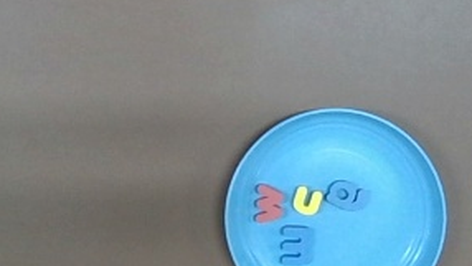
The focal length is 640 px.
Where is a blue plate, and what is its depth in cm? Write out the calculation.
Location: (334, 200)
Edge pixels: (225, 218), (446, 218)
Span in the image = 446 - 225 = 221 px
Real span ~ 19.8 cm
Depth = focal length * real span / span in the image = 640 * 19.8 / 221 = 57.3 cm
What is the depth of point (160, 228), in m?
0.600
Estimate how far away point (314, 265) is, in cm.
59.1
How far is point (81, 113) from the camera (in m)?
0.599
